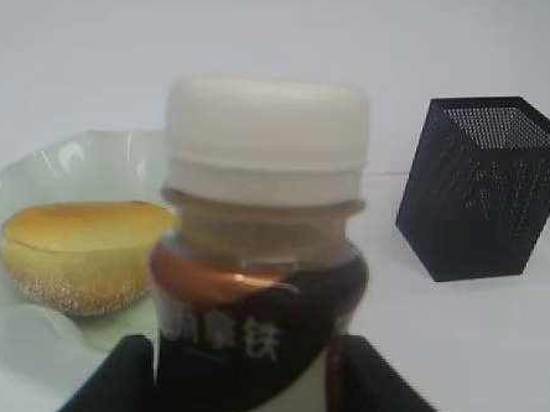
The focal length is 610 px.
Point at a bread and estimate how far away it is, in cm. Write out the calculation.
Location: (76, 257)
Edges: (86, 203), (86, 314)
Span in pixels = 314 - 203 = 111 px
Actual span ≈ 6.6 cm
Distance = focal length × actual span / span in pixels = 610 × 6.6 / 111 = 36.3 cm
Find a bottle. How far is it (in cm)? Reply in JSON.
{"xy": [258, 271], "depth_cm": 9.0}
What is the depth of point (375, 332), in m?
0.399
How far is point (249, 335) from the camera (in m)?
0.089
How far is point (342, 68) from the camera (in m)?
0.732
